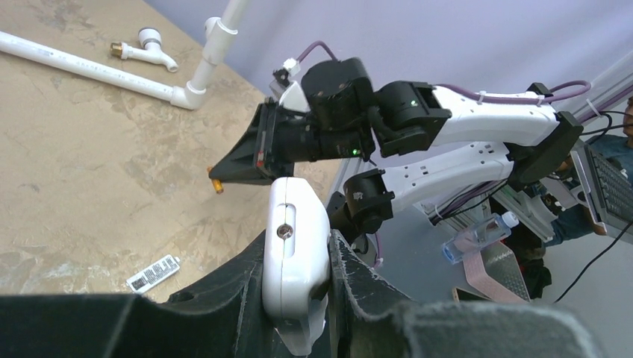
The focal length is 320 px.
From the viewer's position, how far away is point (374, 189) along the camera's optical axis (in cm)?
51.5

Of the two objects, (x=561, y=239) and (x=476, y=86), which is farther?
(x=561, y=239)

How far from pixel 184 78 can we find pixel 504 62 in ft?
2.131

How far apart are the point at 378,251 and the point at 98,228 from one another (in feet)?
1.537

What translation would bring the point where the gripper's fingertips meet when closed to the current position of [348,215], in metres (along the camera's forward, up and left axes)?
(0.406, -0.035, -0.055)

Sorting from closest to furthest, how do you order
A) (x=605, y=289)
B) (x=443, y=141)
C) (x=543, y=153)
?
(x=443, y=141), (x=543, y=153), (x=605, y=289)

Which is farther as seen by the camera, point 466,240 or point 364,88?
point 466,240

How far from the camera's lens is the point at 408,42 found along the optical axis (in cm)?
67.5

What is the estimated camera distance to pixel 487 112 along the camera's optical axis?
39.6cm

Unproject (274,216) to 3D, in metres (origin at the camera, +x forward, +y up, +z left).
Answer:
(0.104, -0.011, 0.015)

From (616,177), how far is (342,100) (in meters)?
0.629

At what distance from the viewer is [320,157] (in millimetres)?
400

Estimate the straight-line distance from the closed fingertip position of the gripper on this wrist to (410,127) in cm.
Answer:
25.4

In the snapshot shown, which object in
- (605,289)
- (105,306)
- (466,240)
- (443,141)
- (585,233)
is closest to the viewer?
(105,306)

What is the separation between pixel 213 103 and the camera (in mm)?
633

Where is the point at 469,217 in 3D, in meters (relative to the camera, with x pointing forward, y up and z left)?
(1.012, -0.113, -0.470)

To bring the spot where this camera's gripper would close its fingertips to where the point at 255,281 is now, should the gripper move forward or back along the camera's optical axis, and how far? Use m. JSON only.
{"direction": "back", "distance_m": 0.060}

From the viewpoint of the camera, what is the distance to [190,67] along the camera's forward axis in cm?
66.0

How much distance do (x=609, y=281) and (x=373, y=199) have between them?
2.323 metres

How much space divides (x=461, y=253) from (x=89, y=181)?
0.759 m

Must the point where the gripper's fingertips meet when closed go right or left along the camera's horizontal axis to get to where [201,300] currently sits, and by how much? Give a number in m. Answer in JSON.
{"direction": "left", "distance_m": 0.018}

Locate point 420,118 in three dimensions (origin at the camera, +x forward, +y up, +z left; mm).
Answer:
(355, 71, -110)

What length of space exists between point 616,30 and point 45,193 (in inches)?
37.22

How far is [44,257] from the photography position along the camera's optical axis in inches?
13.11

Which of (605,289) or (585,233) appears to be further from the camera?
(605,289)

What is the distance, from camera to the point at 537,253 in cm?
143.5

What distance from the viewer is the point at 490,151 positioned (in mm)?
499
